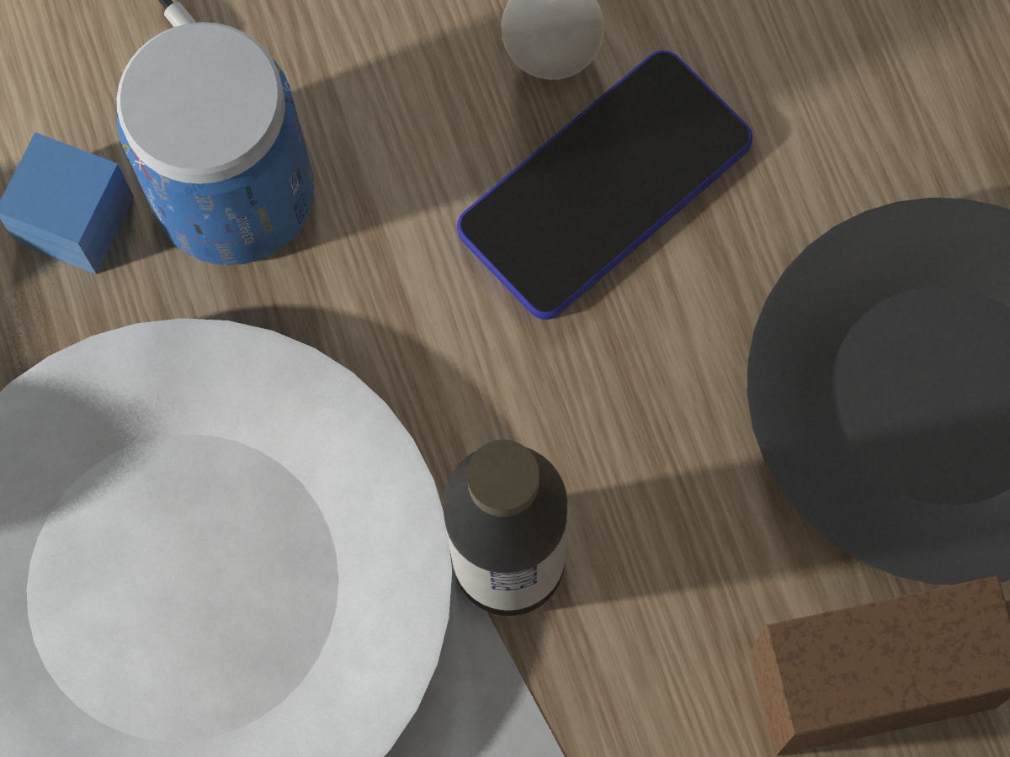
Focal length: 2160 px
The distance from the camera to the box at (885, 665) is 97 cm.
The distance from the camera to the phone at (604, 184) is 111 cm.
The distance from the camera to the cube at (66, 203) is 107 cm.
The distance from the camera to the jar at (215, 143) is 100 cm.
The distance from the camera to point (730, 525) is 106 cm.
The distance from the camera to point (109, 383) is 108 cm.
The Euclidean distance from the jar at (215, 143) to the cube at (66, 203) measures 11 cm.
